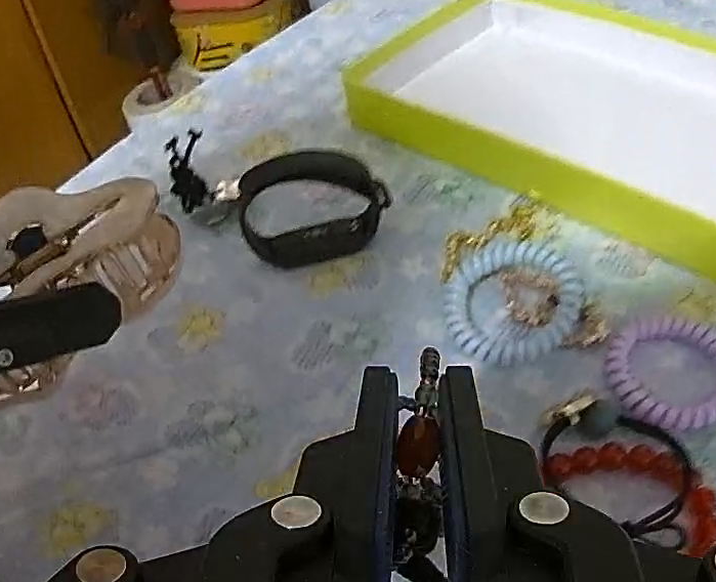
**Question:** How far apart, point to point, are point column 439, row 274 and point column 267, row 88?
[A] 20.4cm
[B] 13.9cm
[C] 9.5cm
[D] 30.0cm
**Answer:** [A] 20.4cm

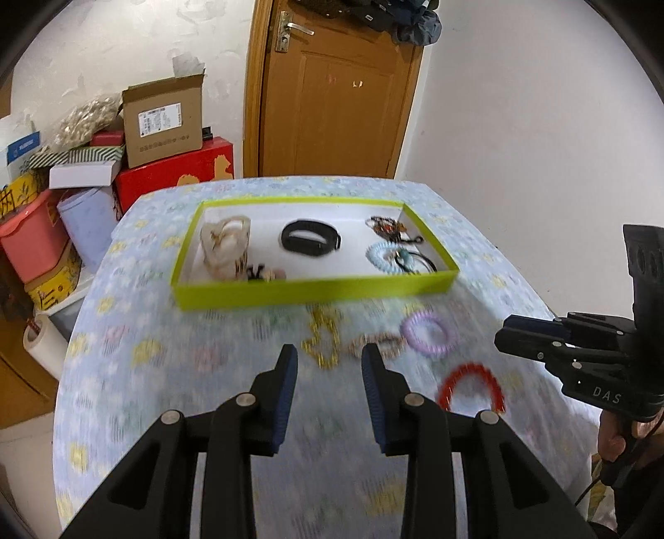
**Question:** How far apart, point to point, are point column 285, row 184 and point column 275, row 225?
[A] 28.0cm
[B] 14.0cm
[C] 7.0cm
**Answer:** [B] 14.0cm

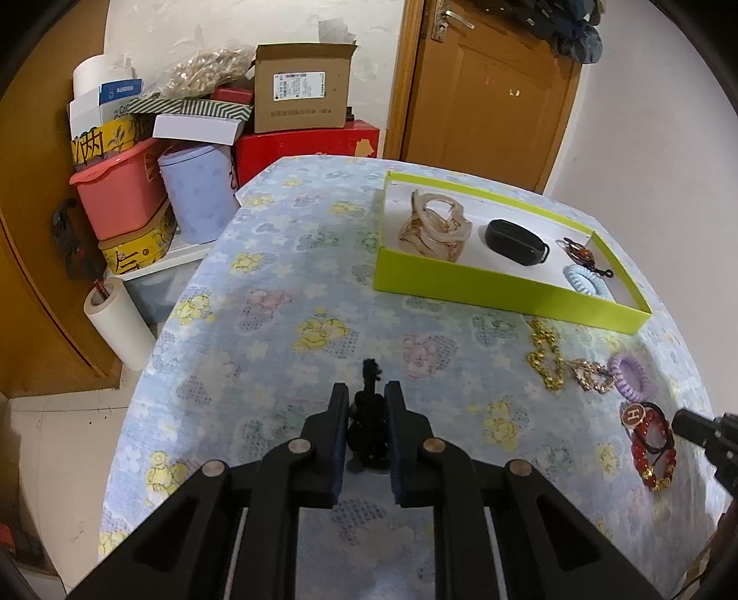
**Question:** How far apart, point to point, are point column 154, row 423 and point column 277, row 452?
[A] 4.9cm
[B] 9.5cm
[C] 36.4cm
[D] 18.6cm
**Answer:** [B] 9.5cm

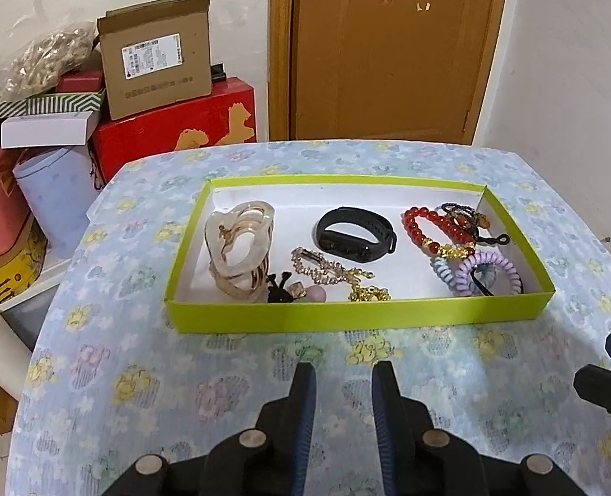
**Question:** How far apart, point to point, are point column 137, row 38 and point column 347, row 53?
[A] 60.5cm
[B] 28.4cm
**Answer:** [A] 60.5cm

